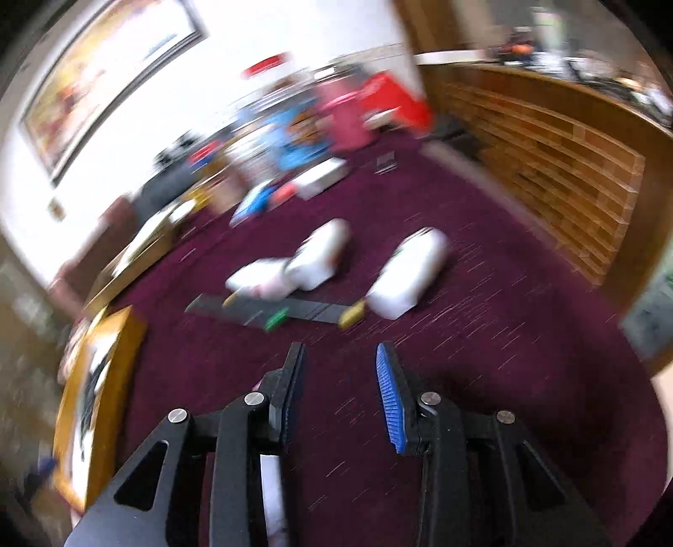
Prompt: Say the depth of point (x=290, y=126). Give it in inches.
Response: 14.3 in

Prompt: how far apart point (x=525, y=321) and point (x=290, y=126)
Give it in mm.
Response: 416 mm

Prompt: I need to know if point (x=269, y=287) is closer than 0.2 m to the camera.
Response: Nope

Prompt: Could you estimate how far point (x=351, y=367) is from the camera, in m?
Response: 0.185 m

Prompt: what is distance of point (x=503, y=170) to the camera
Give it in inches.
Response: 31.3 in

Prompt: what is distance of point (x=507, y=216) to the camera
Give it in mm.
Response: 209 mm

